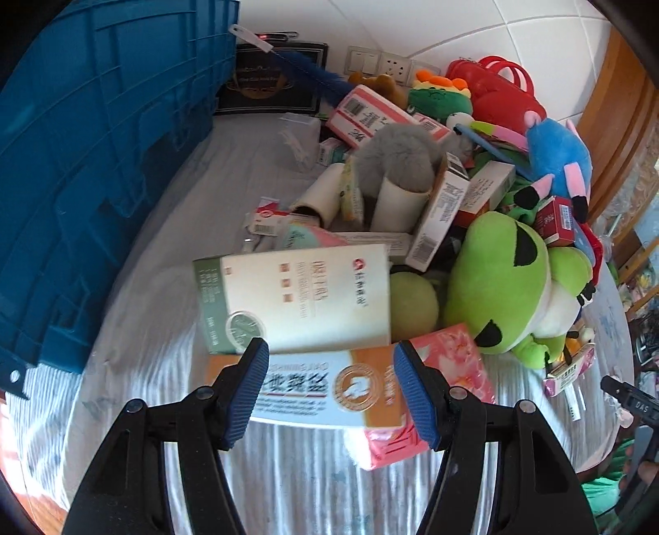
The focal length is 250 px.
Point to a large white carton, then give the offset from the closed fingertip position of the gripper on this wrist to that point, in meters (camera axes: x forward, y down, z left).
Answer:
(305, 292), offset (0.021, -0.026, 0.014)

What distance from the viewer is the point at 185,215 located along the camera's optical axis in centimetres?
27.0

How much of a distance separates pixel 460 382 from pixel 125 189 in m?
0.332

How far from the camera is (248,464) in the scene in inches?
5.80

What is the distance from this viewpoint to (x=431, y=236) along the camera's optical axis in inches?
6.80

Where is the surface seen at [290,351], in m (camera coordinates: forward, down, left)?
(0.157, 0.047, 0.025)

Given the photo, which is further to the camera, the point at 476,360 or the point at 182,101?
the point at 182,101

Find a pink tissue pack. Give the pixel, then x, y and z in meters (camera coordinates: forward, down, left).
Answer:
(449, 358), at (0.158, 0.057, -0.085)

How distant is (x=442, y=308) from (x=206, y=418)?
8.18 inches

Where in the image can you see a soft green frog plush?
[519,284]

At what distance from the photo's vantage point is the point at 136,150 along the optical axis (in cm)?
16.7

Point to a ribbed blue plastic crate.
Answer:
[95, 165]

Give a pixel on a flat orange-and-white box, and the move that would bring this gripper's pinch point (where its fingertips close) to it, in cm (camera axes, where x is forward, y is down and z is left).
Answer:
[325,391], offset (0.3, 2.9, 0.1)

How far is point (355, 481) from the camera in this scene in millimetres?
149

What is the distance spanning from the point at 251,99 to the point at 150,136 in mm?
352

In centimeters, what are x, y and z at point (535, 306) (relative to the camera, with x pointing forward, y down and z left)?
(15.1, 2.2, -16.4)

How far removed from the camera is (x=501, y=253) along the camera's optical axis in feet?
0.541

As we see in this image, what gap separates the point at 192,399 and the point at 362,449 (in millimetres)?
113

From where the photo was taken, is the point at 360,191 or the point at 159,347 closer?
the point at 159,347

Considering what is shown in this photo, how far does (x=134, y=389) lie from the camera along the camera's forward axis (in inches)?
6.20

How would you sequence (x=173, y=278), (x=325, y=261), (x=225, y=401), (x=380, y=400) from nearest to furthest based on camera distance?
(x=225, y=401), (x=380, y=400), (x=325, y=261), (x=173, y=278)

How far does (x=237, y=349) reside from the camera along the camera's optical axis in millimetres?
166
